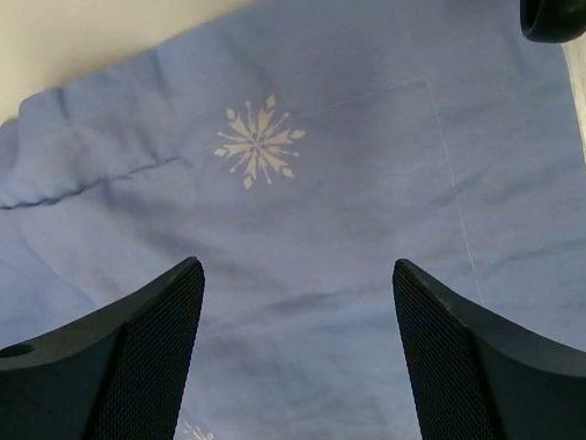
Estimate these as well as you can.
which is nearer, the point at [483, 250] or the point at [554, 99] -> the point at [554, 99]
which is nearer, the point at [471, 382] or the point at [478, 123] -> the point at [471, 382]
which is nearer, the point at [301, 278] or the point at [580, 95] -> the point at [580, 95]
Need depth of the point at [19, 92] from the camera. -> 23.2 cm
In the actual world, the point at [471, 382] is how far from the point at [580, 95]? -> 14.2 cm
